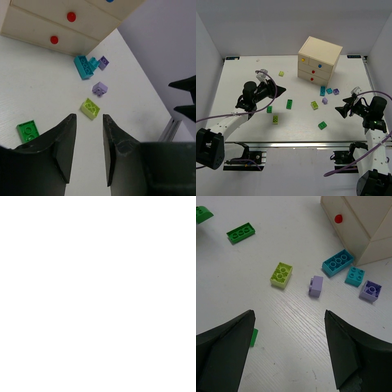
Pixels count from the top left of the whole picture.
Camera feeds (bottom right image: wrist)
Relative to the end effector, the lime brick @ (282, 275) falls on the left.
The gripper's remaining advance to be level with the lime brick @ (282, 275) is 16.3 cm.
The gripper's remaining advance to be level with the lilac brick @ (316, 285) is 13.2 cm.
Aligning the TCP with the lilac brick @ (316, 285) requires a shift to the right.
